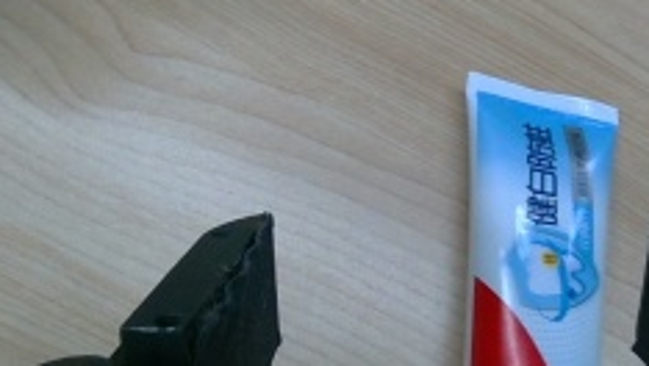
Prompt: What is the depth value of the Colgate toothpaste tube near x=533, y=342, in cm?
Response: 16.0 cm

Prompt: Estimate the distance between the camera and the surface at x=56, y=245. Use cm.
Response: 20.1 cm

Prompt: Distance from camera to the surface at x=34, y=45: does it exceed 42 cm? Return a boolean.
Response: false

Prompt: What's the distance to the surface at x=95, y=273 from the camera position, in cm?
Response: 19.8 cm

Prompt: Tell me the distance from the viewpoint to the surface at x=173, y=212. Use cm.
Response: 20.5 cm

Prompt: Estimate the camera's range to the surface at x=350, y=103. Use cm.
Response: 21.9 cm

